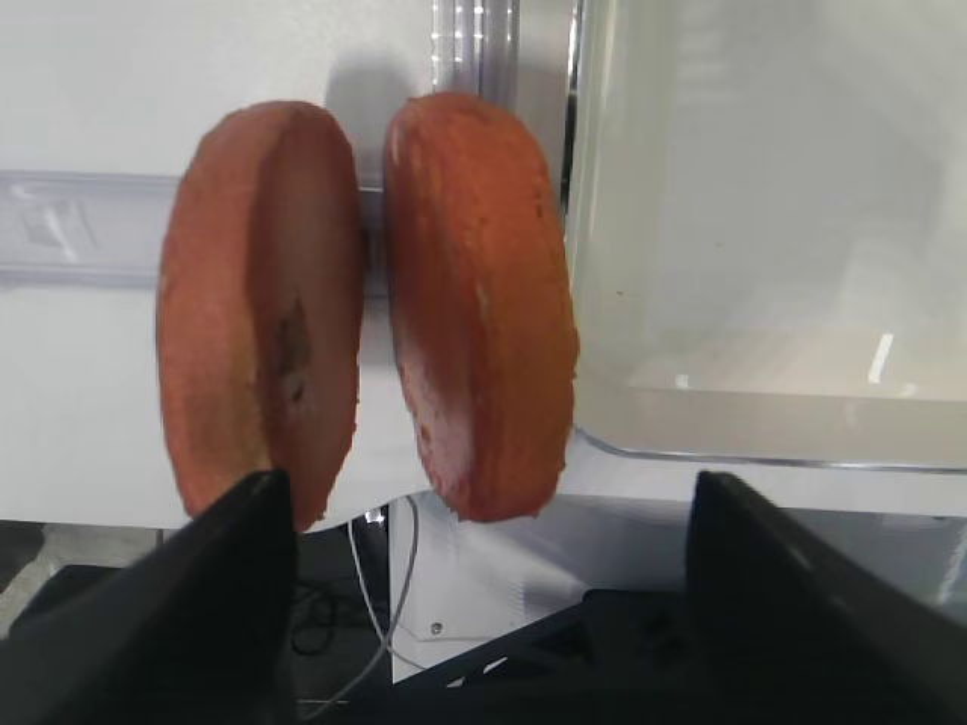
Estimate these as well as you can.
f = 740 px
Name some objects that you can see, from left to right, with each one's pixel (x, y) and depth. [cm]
1. reddish-orange curved wedge: [260, 289]; 12.6 cm
2. reddish-orange curved wedge: [485, 337]; 12.3 cm
3. clear plastic tray: [768, 219]; 20.9 cm

